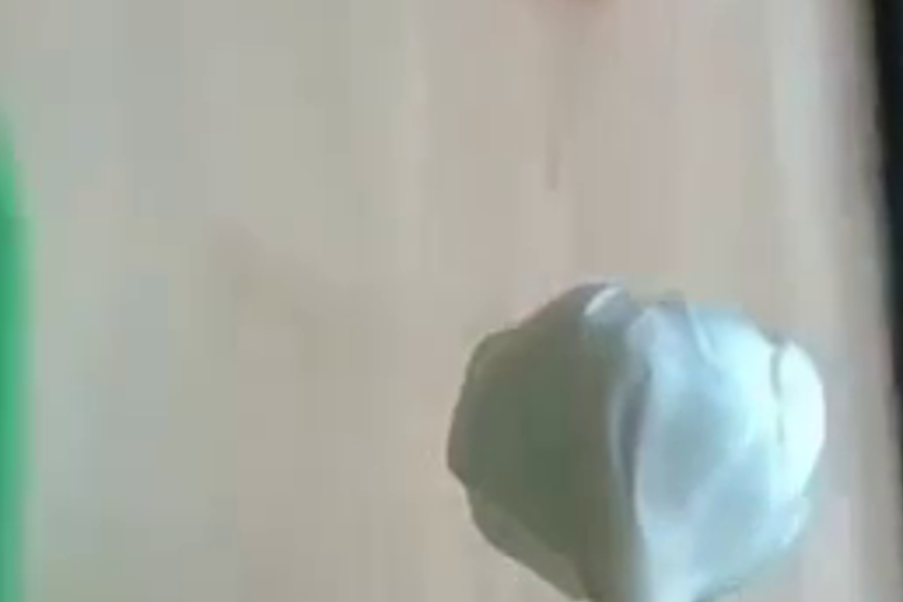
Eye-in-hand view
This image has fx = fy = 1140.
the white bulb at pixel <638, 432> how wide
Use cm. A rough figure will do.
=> 3 cm.
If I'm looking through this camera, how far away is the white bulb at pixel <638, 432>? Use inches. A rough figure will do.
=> 4 in.
